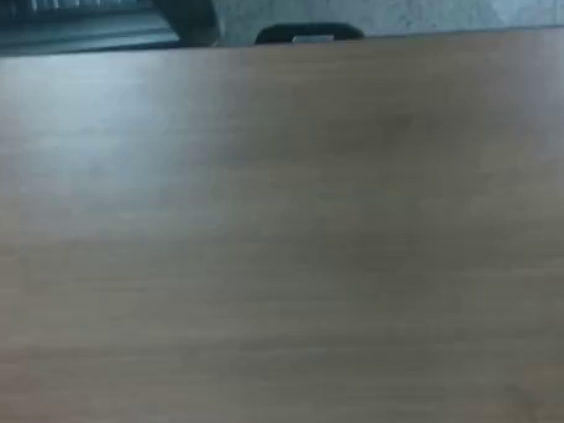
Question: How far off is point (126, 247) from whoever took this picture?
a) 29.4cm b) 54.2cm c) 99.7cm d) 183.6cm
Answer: b

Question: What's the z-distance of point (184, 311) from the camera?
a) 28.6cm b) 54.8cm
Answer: b

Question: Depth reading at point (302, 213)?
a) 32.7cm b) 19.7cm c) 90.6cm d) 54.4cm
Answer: d

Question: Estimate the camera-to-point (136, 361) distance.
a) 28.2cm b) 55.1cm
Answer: b

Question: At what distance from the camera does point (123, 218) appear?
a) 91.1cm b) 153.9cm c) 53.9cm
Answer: c

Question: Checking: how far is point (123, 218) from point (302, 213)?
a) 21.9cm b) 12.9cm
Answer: b

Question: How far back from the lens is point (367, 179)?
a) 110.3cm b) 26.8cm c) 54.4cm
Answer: c

